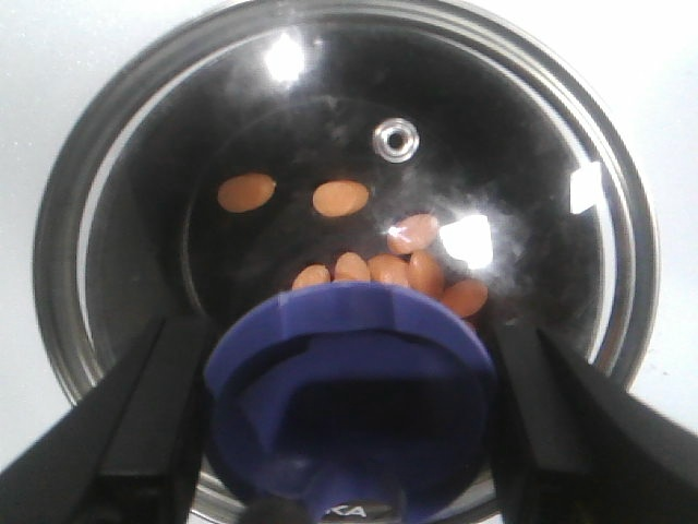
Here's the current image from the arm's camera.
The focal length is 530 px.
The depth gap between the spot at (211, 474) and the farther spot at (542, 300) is 6.8 cm.
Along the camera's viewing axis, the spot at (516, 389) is 9.3 cm out.
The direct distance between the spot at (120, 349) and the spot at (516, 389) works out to 13.9 cm.
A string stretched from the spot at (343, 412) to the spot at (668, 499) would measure 5.1 cm.
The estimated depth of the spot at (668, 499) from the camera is 6.7 cm.
